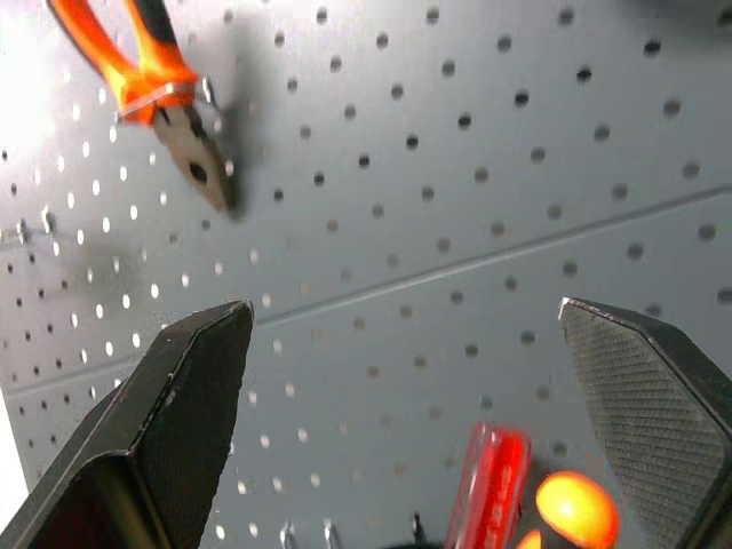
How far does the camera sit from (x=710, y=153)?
0.186 metres

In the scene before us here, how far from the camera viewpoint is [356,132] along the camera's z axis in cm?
24.0

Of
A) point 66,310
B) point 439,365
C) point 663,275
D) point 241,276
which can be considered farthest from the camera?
point 66,310

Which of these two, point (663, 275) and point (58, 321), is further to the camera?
point (58, 321)

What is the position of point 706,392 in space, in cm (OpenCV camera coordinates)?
(4.9, 1.7, 6.3)

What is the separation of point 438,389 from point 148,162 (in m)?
0.226

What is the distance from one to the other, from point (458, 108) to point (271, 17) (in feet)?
0.398

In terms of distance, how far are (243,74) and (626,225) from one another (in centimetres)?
21.8

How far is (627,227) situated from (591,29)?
9.0 centimetres

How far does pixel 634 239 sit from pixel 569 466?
0.111 m

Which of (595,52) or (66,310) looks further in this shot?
(66,310)

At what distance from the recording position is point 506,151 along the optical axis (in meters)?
0.214

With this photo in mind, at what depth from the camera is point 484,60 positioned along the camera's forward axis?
215 mm

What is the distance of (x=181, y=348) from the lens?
74 millimetres

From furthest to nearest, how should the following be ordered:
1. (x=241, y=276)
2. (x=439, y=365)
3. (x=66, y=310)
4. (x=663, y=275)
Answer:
(x=66, y=310), (x=241, y=276), (x=439, y=365), (x=663, y=275)

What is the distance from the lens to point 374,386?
24.7 centimetres

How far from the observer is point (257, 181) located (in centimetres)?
26.0

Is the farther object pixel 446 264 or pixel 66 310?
pixel 66 310

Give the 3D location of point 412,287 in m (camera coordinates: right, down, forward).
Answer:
(0.025, 0.006, 0.235)

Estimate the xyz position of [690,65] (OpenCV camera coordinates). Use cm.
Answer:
(13.8, -8.9, 18.6)

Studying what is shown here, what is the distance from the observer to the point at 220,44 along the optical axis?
264mm

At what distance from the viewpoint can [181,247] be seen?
11.10 inches

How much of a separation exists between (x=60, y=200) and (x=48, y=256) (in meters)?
0.044
